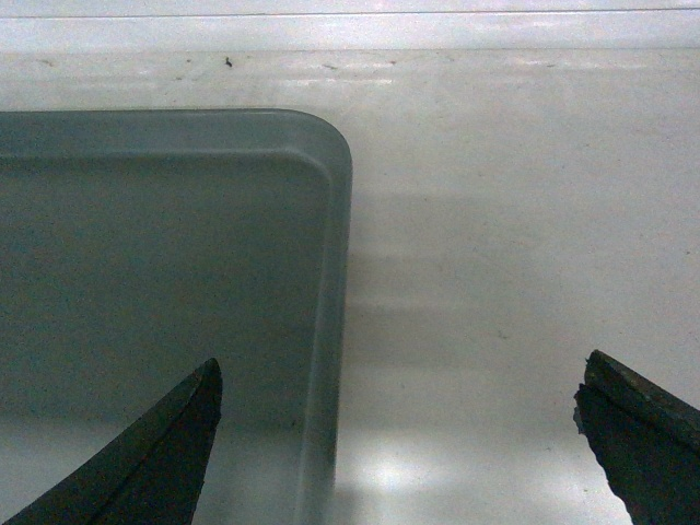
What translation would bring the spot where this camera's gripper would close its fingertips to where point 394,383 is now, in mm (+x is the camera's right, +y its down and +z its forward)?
(2, 11, 30)

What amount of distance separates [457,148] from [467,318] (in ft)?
0.28

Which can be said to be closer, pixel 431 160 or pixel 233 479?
pixel 233 479

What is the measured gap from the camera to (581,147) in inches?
7.49

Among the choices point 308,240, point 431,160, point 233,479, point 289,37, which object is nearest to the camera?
point 233,479

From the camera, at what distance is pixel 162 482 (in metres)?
0.07

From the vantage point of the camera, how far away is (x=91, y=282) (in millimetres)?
157

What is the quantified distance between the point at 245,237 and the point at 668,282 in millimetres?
149

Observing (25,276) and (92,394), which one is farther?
(25,276)

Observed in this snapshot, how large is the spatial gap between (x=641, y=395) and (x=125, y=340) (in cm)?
14.2

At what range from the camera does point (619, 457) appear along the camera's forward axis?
0.09 meters

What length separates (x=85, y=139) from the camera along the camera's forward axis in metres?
0.20

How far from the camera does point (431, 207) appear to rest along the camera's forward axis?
0.17m

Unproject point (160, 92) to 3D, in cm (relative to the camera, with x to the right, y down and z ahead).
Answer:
(-10.5, -9.4, 23.2)

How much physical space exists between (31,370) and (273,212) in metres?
0.09

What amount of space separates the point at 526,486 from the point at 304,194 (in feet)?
0.40

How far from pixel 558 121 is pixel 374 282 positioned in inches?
4.80

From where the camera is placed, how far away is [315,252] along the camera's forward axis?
0.16m

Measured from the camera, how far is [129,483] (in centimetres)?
6.5

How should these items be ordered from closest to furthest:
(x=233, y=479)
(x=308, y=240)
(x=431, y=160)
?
(x=233, y=479) < (x=308, y=240) < (x=431, y=160)

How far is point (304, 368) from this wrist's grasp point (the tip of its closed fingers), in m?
0.04

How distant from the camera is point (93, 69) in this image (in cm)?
24.6

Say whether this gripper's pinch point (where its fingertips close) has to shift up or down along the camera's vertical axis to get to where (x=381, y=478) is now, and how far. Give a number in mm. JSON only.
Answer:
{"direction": "down", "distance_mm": 32}

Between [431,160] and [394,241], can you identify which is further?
[431,160]

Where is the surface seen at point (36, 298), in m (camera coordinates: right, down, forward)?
(-0.114, 0.010, 0.154)

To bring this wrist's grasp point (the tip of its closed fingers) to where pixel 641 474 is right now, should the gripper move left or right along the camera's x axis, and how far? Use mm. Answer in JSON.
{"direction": "right", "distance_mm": 43}

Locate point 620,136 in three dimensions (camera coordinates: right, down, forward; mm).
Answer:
(116, -59, 193)
